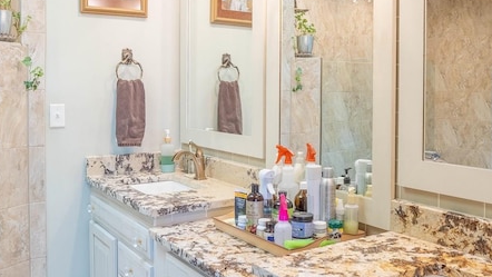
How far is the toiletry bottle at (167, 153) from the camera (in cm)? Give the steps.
Opposite edges: (167, 130), (167, 172)
True span: about 26.6 cm
Span in pixels = 172 - 130 = 42 px
Focal length: about 490 px
Depth = focal length * true span / span in pixels = 490 * 26.6 / 42 = 310.3 cm
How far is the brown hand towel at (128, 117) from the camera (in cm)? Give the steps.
Opposite edges: (130, 80), (130, 147)
True span: about 40.3 cm
Span in pixels = 147 - 80 = 67 px
Depth = focal length * true span / span in pixels = 490 * 40.3 / 67 = 294.7 cm
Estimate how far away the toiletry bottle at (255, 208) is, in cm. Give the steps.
Opposite edges: (254, 183), (254, 234)
True span: about 19.9 cm
Span in pixels = 234 - 183 = 51 px
Depth = focal length * true span / span in pixels = 490 * 19.9 / 51 = 191.2 cm
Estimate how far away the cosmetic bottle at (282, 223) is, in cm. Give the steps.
Opposite edges: (283, 193), (282, 247)
True span: about 18.7 cm
Span in pixels = sqrt((283 - 282)^2 + (247 - 193)^2) = 54 px
Depth = focal length * true span / span in pixels = 490 * 18.7 / 54 = 169.7 cm
